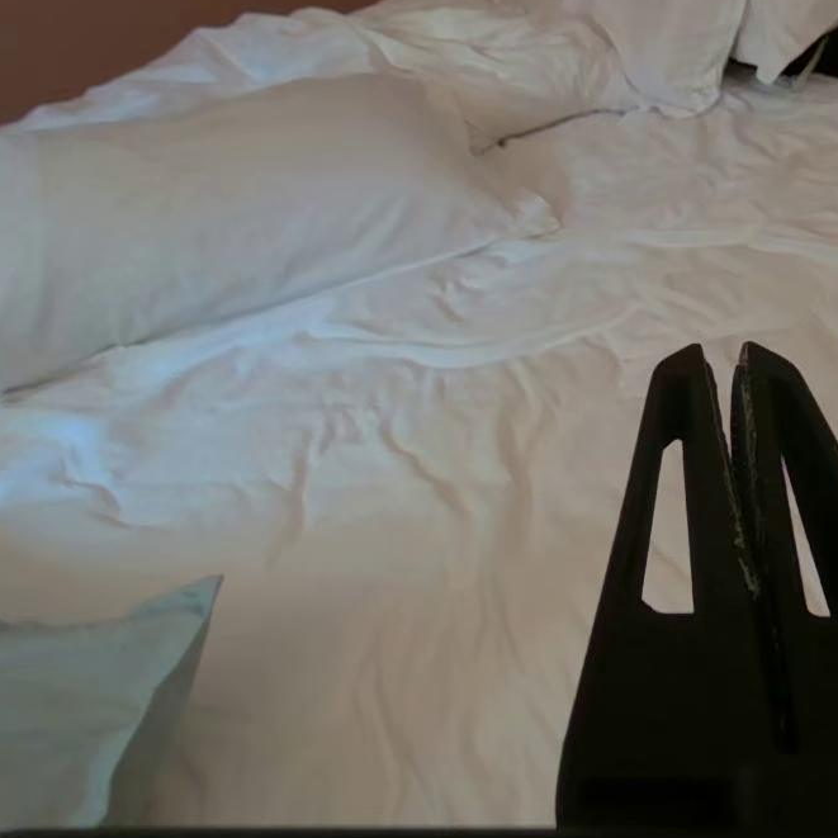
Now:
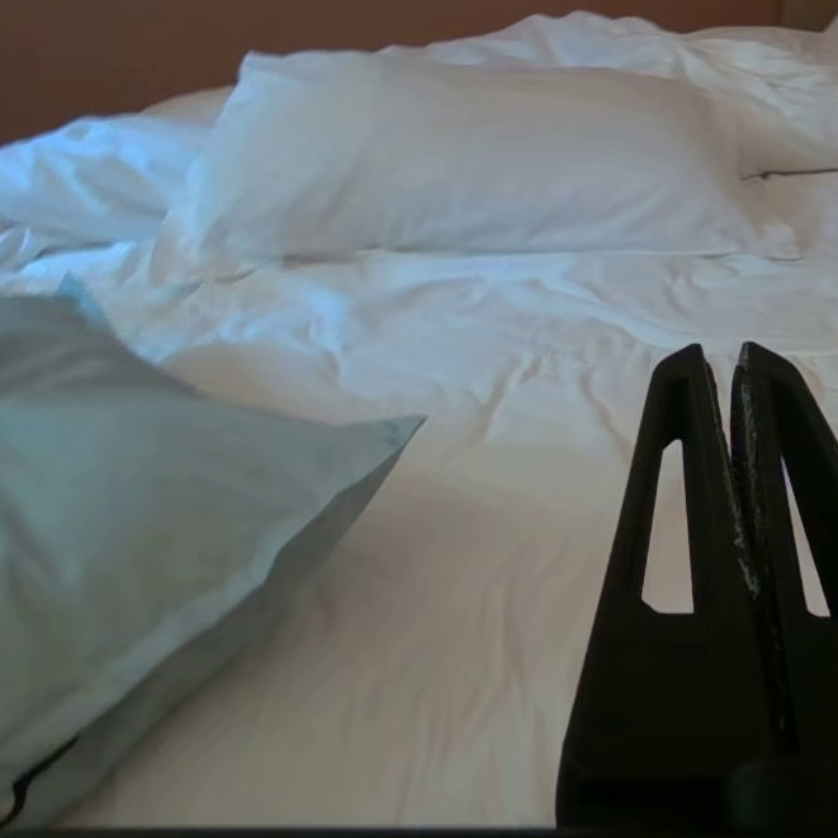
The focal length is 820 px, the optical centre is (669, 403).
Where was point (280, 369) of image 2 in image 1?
[49, 526]
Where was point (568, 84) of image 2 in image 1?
[261, 110]
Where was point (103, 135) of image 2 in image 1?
out of view
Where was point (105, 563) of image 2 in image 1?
out of view
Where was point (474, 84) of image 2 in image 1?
[155, 139]
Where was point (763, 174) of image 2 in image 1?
[499, 142]
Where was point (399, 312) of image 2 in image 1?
[163, 415]
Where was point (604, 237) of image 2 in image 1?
[357, 264]
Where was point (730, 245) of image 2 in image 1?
[488, 233]
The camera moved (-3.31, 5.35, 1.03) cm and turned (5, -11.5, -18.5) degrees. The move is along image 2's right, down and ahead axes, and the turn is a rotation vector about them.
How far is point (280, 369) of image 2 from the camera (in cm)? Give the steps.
Match in image 1: (49, 526)
Lens distortion: small
With the camera's turn undone = (49, 526) rotated by (-5, 11.5, 18.5) degrees = (255, 423)
Shift in y = 423 - 369 = 54 px
Pixels from centre = 423 - 403 = 20 px
Depth = (focal length * move down - pixels from centre * move ahead) / shift = (820 * 5.35 - 20 * 1.03) / 54 = (4387 - 20.6) / 54 = 4366.4 / 54 = 80.9 cm
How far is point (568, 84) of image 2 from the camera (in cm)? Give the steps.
Match in image 1: (261, 110)
Lens distortion: small
With the camera's turn undone = (261, 110) rotated by (-5, 11.5, 18.5) degrees = (546, 125)
Shift in y = 125 - 84 = 41 px
Pixels from centre = 125 - 403 = -278 px
Depth = (focal length * move down - pixels from centre * move ahead) / shift = (820 * 5.35 - (-278) * 1.03) / 41 = (4387 - (-286.34)) / 41 = 4673.34 / 41 = 114.0 cm
